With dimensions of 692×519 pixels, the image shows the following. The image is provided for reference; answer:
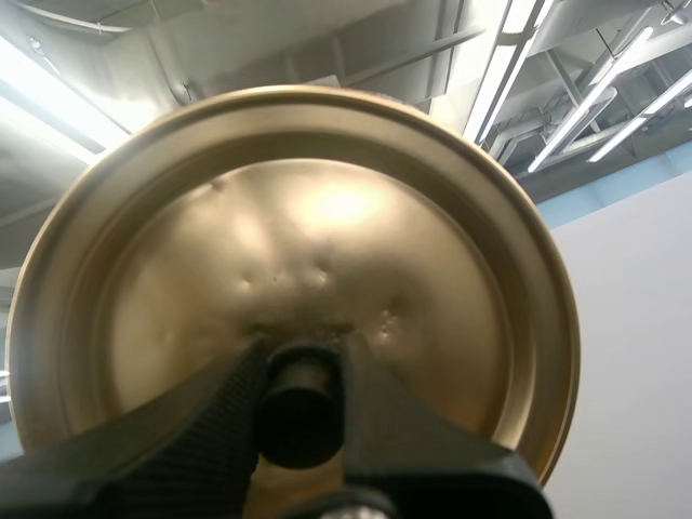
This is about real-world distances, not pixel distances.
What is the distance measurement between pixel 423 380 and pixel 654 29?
11.805 feet

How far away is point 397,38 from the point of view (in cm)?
186.7

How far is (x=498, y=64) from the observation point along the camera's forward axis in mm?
1984

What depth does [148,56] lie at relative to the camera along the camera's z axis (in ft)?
5.931

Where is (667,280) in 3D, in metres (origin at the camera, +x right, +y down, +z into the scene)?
(0.326, 0.023, 0.432)

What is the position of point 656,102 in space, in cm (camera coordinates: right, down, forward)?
(273.5, -140.9, 375.3)

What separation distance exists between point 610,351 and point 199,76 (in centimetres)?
201.0

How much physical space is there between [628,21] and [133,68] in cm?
303.7

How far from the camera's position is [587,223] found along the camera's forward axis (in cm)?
45.0

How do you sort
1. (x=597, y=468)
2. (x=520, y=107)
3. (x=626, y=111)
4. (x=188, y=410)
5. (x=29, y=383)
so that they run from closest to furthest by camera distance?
(x=188, y=410) < (x=29, y=383) < (x=597, y=468) < (x=520, y=107) < (x=626, y=111)

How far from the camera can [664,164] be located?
4.573 metres

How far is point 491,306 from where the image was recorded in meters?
0.140

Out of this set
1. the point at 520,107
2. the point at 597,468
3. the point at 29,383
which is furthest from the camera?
the point at 520,107

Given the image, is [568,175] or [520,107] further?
[568,175]

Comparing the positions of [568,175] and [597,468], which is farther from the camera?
[568,175]

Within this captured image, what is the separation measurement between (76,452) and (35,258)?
8.7 cm

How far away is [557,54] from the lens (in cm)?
319.3

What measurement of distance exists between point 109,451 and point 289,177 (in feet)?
0.306

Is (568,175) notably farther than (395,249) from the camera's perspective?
Yes

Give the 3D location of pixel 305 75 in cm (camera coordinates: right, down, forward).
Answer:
(-22.9, -87.2, 199.5)

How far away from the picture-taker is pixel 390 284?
13.9 cm

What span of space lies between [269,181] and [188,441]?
0.085 meters

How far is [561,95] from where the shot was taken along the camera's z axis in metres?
3.682
